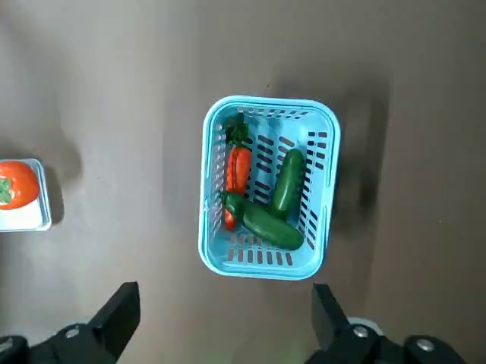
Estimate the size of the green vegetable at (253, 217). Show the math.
True size ~ 16.5 cm
Edges: (222, 197), (299, 247)
Apparent size = sqrt((299 - 222)**2 + (247 - 197)**2) = 92 px
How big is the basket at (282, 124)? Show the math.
True size ~ 27.0 cm
Edges: (262, 278), (273, 98)
Apparent size = sqrt((273 - 262)**2 + (278 - 98)**2) = 180 px
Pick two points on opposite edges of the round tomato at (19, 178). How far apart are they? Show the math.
True size ~ 8.2 cm
Edges: (19, 161), (19, 207)
Apparent size = 207 - 161 = 46 px
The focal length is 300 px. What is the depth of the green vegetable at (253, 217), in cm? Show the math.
Depth = focal length * true size / apparent size = 300 * 16.5 / 92 = 53.8 cm
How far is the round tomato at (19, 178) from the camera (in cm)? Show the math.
Depth = focal length * true size / apparent size = 300 * 8.2 / 46 = 53.5 cm
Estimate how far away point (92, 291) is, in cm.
64.2
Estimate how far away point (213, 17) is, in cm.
53.4
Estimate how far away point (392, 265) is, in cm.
61.6
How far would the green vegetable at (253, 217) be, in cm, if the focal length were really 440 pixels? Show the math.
Depth = focal length * true size / apparent size = 440 * 16.5 / 92 = 78.9 cm
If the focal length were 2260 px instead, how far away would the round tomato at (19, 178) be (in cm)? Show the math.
Depth = focal length * true size / apparent size = 2260 * 8.2 / 46 = 402.9 cm
